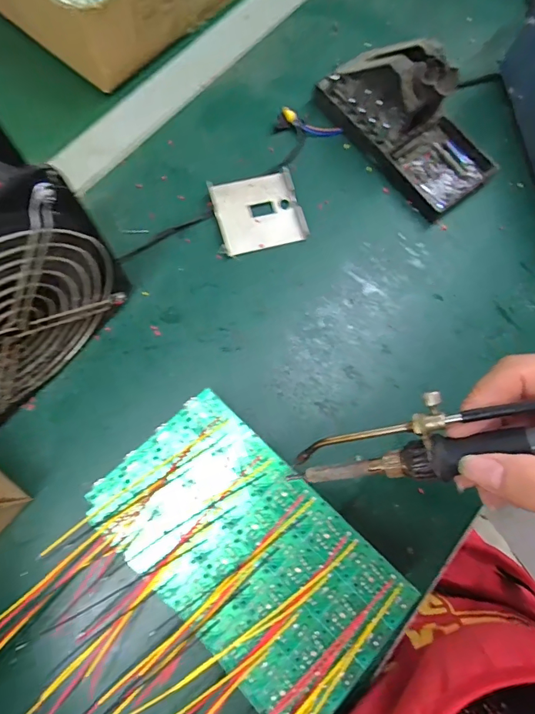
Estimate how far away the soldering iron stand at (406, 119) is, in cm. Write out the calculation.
Edges: (362, 53), (469, 197)
Physical size ≈ 14.9 cm
Size in the image = √((469 − 362)² + (197 − 53)²) = 179 px
Focal length ≈ 420 px
Depth = focal length × physical size ÷ size in the image = 420 × 14.9 ÷ 179 = 35.0 cm
